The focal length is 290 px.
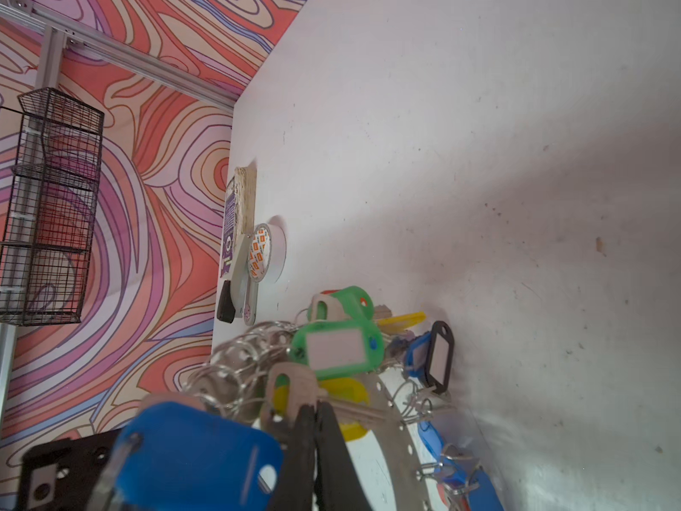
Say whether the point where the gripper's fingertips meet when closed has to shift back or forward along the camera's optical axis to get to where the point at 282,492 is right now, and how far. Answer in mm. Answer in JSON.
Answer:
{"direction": "back", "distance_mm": 35}

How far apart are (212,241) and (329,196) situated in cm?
48.6

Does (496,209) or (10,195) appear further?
(10,195)

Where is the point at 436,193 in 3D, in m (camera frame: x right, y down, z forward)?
(0.077, -0.048, 0.242)

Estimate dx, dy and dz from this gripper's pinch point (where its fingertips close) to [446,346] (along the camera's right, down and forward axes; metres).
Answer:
(0.083, 0.010, 0.115)

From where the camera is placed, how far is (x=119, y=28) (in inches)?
22.18

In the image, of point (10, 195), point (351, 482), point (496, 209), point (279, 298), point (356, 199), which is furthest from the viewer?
point (10, 195)

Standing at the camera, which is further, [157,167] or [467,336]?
[157,167]

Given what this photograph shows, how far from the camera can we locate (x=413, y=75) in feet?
0.904

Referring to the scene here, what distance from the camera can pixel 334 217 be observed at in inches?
13.51

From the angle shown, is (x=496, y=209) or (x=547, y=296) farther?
(x=496, y=209)

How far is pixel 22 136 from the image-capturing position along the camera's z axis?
48.2 cm

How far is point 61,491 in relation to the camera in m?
0.126

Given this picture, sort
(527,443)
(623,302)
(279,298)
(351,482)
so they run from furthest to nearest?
(279,298), (527,443), (623,302), (351,482)

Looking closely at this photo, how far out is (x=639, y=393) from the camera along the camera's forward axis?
0.489 ft

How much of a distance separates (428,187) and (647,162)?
4.75 inches

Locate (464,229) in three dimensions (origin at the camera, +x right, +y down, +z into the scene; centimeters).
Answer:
(9.0, -1.8, 22.1)

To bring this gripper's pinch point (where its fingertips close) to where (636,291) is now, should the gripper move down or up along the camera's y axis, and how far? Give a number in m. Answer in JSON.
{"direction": "up", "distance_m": 0.034}

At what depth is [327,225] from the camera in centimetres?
35.5

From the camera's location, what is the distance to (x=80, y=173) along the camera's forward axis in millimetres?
528

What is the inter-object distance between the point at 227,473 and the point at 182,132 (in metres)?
0.798

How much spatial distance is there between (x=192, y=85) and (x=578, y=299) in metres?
0.845

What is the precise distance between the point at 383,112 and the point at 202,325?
2.080ft

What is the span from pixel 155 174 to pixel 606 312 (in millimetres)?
786

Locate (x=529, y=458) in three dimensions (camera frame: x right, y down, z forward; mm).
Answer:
(107, 109, 177)

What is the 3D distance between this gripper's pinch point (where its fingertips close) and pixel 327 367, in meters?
0.016

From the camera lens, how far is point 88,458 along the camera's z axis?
139mm
